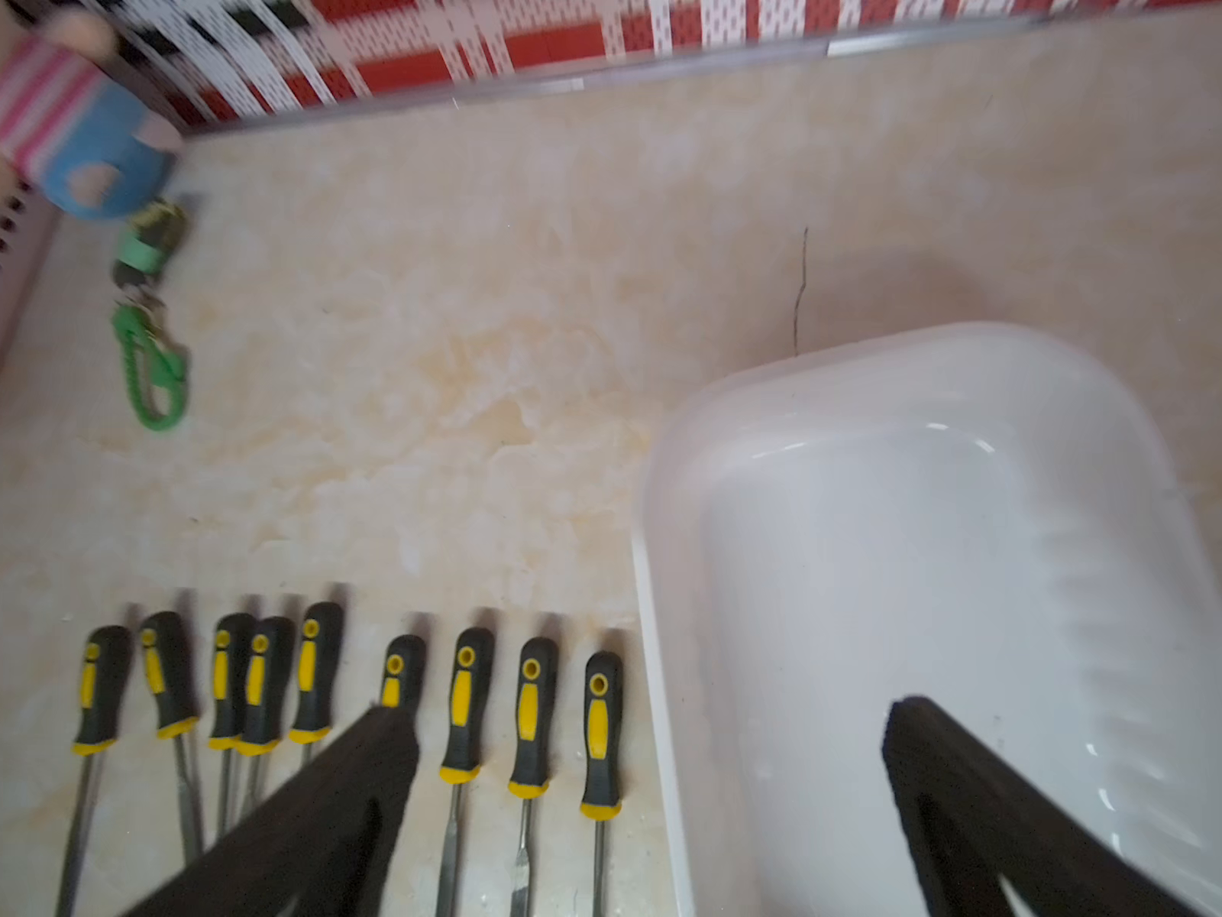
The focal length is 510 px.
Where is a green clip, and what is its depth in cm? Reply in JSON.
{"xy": [137, 332], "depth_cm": 33.4}
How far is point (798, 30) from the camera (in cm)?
31.0
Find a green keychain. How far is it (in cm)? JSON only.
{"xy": [157, 227], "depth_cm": 33.8}
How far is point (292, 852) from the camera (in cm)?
7.0
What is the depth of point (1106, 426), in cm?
16.5
